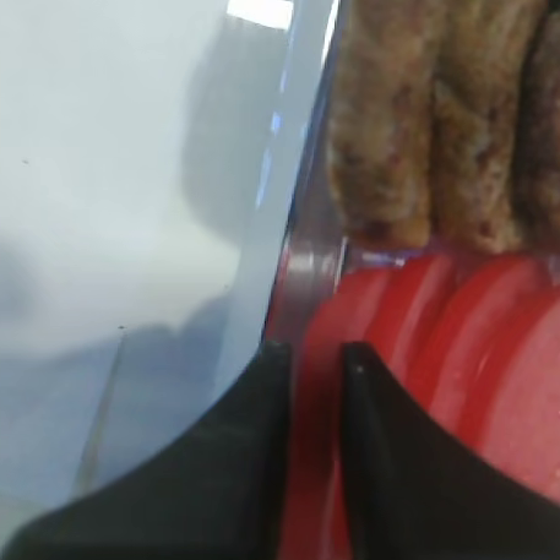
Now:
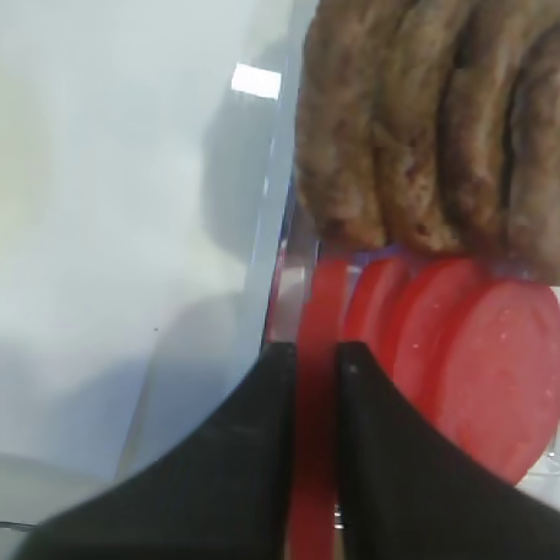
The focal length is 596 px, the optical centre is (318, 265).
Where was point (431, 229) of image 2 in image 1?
[497, 228]
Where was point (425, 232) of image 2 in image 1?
[490, 232]
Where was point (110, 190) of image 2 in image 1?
[65, 148]
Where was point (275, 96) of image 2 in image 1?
[284, 27]
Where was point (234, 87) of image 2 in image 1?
[231, 12]
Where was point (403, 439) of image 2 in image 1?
on the gripper
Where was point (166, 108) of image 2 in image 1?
[139, 40]
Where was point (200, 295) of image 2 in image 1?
[182, 287]
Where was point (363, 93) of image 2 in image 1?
[431, 41]
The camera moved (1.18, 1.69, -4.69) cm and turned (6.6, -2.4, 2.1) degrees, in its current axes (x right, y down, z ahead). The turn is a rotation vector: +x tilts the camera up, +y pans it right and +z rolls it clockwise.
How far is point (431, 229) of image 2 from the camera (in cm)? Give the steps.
In image 1: (497, 228)
Lens distortion: small
Without the rotation = (497, 228) rotated by (-6.6, 2.4, -2.1) degrees = (524, 290)
Parallax in x = 524 - 431 = 93 px
Pixels from centre = 524 - 318 = 206 px
Depth = (focal length * move right - pixels from centre * move ahead) / parallax = (596 * 1.18 - 206 * (-4.69)) / 93 = (703.28 - (-966.14)) / 93 = 1669.42 / 93 = 18.0 cm
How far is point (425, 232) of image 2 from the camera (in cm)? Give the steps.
In image 1: (490, 232)
Lens distortion: small
Without the rotation = (490, 232) rotated by (-6.6, 2.4, -2.1) degrees = (517, 294)
Parallax in x = 517 - 425 = 92 px
Pixels from centre = 517 - 318 = 199 px
Depth = (focal length * move right - pixels from centre * move ahead) / parallax = (596 * 1.18 - 199 * (-4.69)) / 92 = (703.28 - (-933.31)) / 92 = 1636.59 / 92 = 17.8 cm
